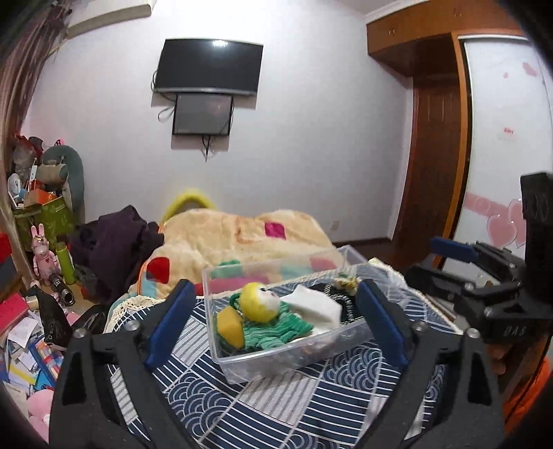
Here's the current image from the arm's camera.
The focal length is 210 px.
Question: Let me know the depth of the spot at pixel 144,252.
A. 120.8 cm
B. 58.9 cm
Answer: B. 58.9 cm

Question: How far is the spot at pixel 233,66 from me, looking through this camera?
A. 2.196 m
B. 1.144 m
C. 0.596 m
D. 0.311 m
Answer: B. 1.144 m

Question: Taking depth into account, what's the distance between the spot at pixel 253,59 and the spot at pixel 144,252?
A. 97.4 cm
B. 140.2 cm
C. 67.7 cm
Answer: B. 140.2 cm

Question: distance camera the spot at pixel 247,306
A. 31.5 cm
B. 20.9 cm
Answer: B. 20.9 cm

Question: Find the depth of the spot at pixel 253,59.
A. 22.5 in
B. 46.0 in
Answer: B. 46.0 in

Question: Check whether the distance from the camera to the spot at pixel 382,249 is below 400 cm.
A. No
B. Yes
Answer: B. Yes

